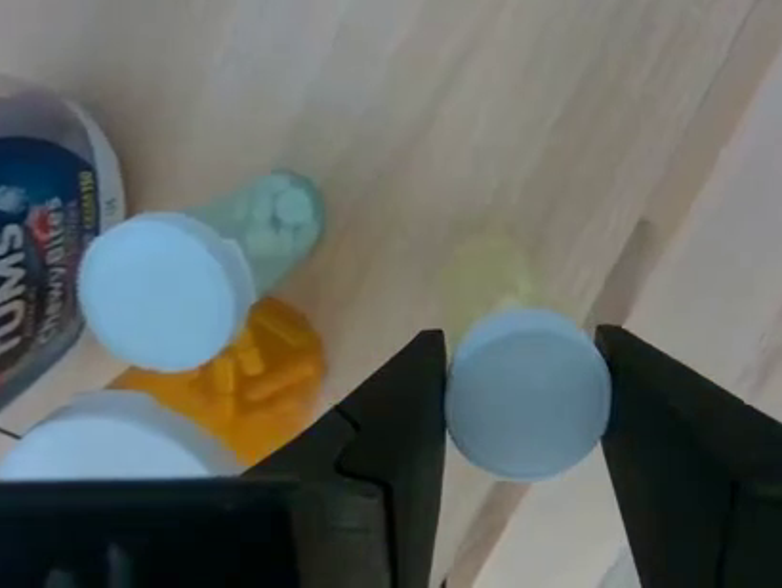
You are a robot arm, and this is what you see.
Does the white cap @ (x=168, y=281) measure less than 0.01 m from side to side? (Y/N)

N

